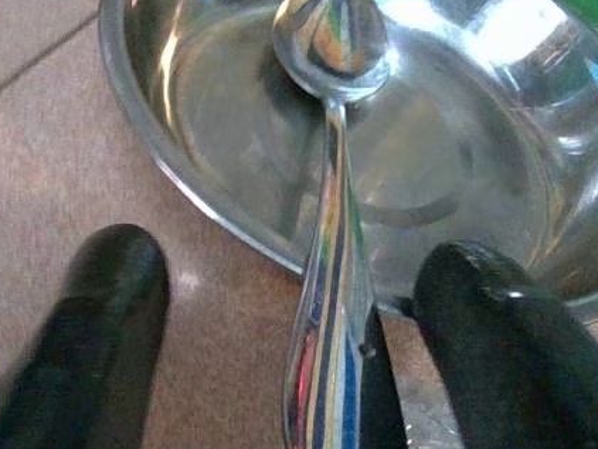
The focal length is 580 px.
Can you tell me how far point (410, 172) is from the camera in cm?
18.0

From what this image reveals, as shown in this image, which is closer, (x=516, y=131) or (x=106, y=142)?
(x=106, y=142)

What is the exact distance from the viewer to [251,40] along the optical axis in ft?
0.606

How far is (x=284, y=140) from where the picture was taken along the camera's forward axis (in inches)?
6.60

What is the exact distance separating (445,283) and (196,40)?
0.117 m

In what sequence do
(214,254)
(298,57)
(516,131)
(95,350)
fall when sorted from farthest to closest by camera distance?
(516,131) > (298,57) > (214,254) > (95,350)

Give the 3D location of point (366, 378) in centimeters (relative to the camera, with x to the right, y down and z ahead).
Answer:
(1.1, 2.5, 9.3)

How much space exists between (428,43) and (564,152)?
0.197 ft

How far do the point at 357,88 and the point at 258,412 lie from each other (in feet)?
0.346

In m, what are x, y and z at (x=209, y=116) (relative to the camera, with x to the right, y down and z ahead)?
(-0.026, -0.031, 0.163)

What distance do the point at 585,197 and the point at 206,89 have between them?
0.393 feet

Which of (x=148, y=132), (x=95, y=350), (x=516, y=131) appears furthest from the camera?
(x=516, y=131)

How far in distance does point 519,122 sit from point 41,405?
0.605 feet

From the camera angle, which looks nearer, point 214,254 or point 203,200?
point 203,200

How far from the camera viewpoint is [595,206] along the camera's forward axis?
174 mm

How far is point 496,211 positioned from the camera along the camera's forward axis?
0.179m

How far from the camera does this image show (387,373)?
9.6 cm

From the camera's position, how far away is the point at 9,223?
0.428 feet

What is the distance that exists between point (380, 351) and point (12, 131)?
0.112 meters

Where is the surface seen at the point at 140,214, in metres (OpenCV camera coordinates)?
(-0.040, -0.002, 0.142)

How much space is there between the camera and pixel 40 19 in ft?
0.560

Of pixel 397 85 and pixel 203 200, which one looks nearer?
pixel 203 200

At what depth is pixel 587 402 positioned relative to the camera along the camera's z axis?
0.210ft
